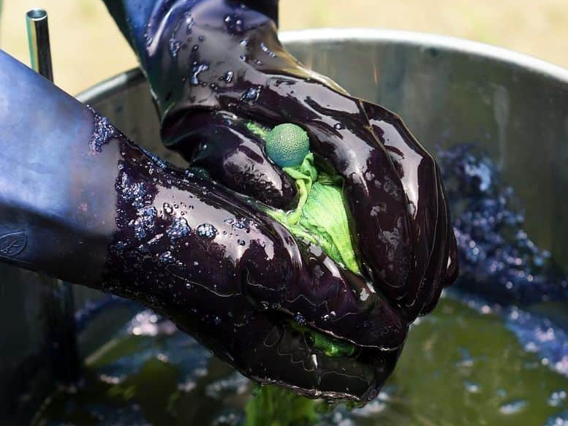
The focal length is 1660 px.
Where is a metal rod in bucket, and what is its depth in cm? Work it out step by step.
Position in the image: (55, 286)
Edge pixels: (36, 9), (68, 381)
Span in the image = √((68 − 36)² + (381 − 9)²) = 373 px
Physical span ≈ 22.0 cm
Distance = focal length × physical span ÷ span in the image = 1660 × 22.0 ÷ 373 = 97.9 cm
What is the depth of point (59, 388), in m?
0.993
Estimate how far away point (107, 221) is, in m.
0.747
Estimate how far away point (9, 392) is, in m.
0.944
